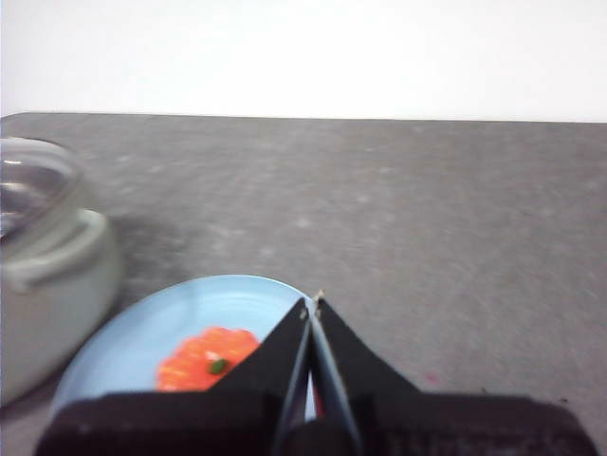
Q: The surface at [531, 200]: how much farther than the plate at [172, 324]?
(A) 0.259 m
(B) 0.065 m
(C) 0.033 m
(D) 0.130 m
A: (D)
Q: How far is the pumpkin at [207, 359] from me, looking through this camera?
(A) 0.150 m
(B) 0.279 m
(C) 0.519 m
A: (B)
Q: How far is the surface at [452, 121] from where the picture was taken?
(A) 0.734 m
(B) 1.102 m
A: (A)
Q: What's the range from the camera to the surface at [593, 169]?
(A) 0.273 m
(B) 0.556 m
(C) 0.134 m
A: (B)
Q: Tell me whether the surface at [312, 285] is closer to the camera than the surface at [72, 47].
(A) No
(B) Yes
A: (B)
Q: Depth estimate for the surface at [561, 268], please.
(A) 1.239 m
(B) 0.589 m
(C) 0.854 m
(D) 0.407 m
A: (D)
